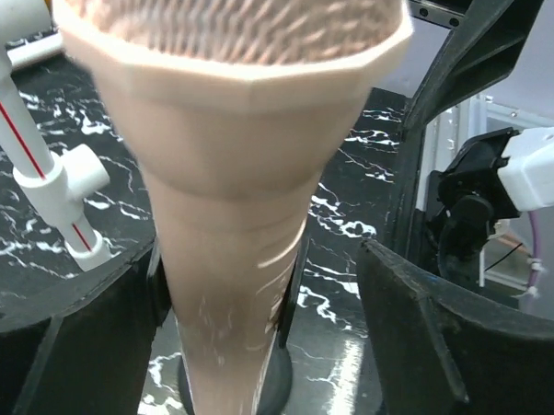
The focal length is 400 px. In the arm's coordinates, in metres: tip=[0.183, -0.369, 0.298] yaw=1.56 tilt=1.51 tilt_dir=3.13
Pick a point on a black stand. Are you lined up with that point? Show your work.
Black stand: at (278, 382)
Where the gripper would land, going straight down: (239, 390)
Error right in the image: about 0.037 m
Error up in the image: about 0.007 m
Image right, in the arm's axes = (cos(yaw), sin(yaw)) = (cos(1.56), sin(1.56)) = (0.011, 1.000)
Image up, in the arm's axes = (-sin(yaw), cos(yaw)) = (-1.000, 0.011)
Move = error right * image right + error up * image up = 0.037 * (0.011, 1.000) + 0.007 * (-1.000, 0.011) = (-0.007, 0.037) m
Goal = tip + move = (0.183, -0.369) + (-0.007, 0.037) = (0.176, -0.332) m
Length of the move = sqrt((-0.007)^2 + 0.037^2) = 0.038 m
Lined up (within 0.02 m)? 0.038 >= 0.02, so no
